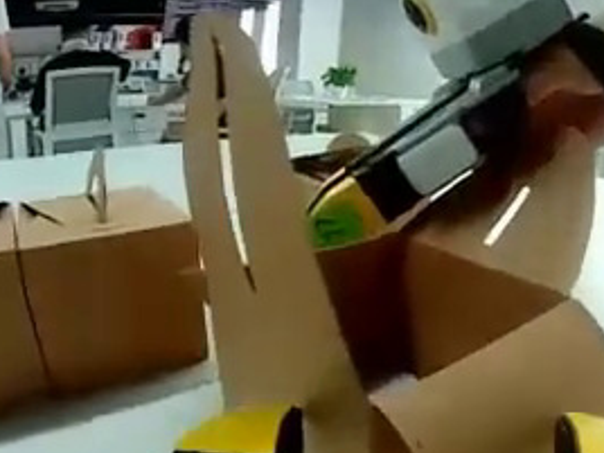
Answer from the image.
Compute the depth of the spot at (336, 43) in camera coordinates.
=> 565.5 centimetres from the camera.
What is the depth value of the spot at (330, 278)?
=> Its depth is about 21.0 centimetres.
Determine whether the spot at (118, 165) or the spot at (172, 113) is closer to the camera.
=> The spot at (118, 165), by the look of it.
